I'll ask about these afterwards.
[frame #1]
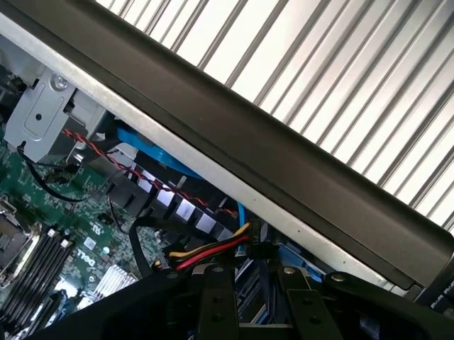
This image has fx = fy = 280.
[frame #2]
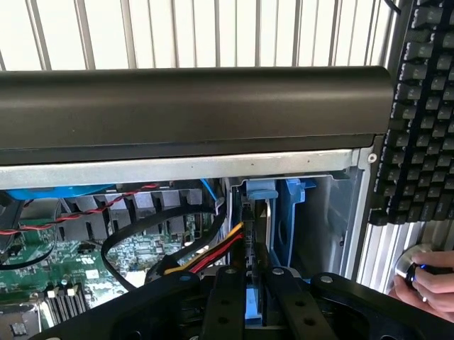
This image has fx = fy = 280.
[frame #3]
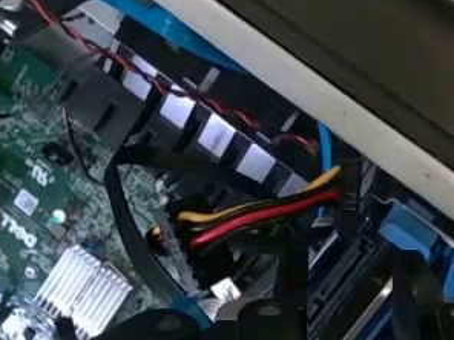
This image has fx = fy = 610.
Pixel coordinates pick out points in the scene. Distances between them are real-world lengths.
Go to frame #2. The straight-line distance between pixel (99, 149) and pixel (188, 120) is 4.2cm.
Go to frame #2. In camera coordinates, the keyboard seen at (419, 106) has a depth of 28.0cm.
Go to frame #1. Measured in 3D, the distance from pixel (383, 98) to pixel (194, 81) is 23.8cm.
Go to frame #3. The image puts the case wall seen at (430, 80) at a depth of 15.6cm.
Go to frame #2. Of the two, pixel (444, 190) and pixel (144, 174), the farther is pixel (444, 190).
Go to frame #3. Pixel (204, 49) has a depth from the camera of 18.3cm.
